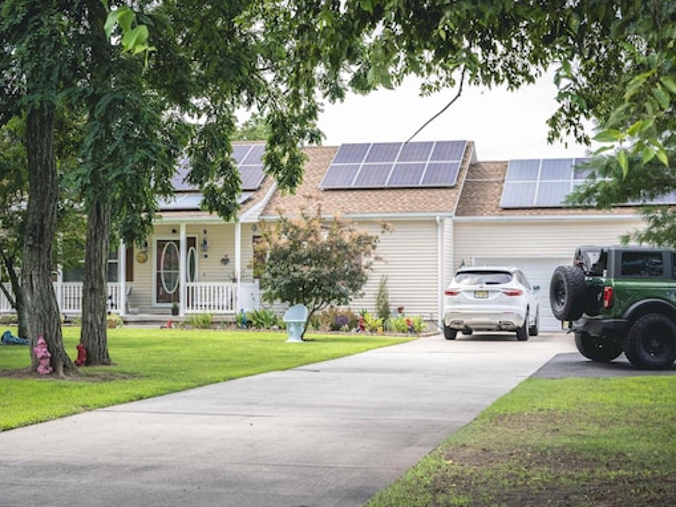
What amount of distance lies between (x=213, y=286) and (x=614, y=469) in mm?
22330

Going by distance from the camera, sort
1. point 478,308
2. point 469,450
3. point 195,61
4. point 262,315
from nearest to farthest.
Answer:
point 469,450, point 195,61, point 478,308, point 262,315

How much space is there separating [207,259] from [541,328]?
1040 centimetres

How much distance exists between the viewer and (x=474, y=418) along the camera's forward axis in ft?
32.0

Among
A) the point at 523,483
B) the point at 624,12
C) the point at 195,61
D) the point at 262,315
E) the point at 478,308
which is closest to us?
the point at 624,12

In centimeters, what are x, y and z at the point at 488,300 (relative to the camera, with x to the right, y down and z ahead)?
(348, 109, 2233)

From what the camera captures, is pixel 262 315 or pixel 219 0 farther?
pixel 262 315

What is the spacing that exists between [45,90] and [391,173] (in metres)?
19.7

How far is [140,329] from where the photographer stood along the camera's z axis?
85.8 feet

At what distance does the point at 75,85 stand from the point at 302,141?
5.62m

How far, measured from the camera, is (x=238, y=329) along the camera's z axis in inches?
1048

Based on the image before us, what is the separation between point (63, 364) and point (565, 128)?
27.3 feet

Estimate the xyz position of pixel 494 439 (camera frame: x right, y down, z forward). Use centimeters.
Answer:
(134, 159, 825)

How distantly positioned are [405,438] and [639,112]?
551 cm

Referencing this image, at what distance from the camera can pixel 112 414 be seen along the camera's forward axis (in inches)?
400

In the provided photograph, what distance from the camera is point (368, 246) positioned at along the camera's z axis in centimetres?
2328

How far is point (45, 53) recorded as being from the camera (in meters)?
11.3

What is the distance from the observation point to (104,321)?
15438 mm

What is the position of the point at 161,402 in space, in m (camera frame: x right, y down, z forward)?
(-2.04, 1.73, 11.19)

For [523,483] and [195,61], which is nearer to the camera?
[523,483]

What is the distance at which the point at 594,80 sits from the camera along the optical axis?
8.29 meters

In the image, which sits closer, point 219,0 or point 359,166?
point 219,0

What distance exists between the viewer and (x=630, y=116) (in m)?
3.67
